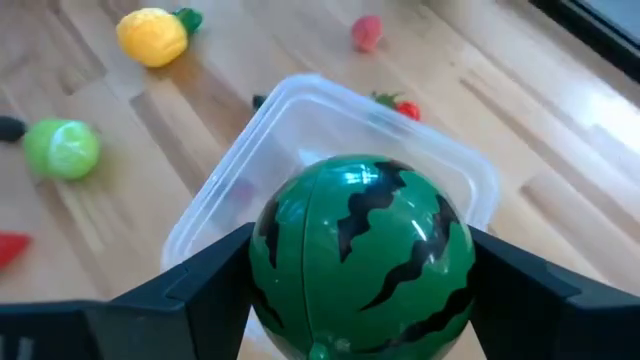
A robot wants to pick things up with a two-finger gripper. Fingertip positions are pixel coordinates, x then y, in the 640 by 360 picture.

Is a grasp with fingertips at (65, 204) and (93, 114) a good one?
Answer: Yes

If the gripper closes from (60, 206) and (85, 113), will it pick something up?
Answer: Yes

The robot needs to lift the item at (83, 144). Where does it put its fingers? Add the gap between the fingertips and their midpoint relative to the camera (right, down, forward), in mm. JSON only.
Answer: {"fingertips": [[46, 190], [105, 124]], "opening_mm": 72, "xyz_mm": [-215, -22, 280]}

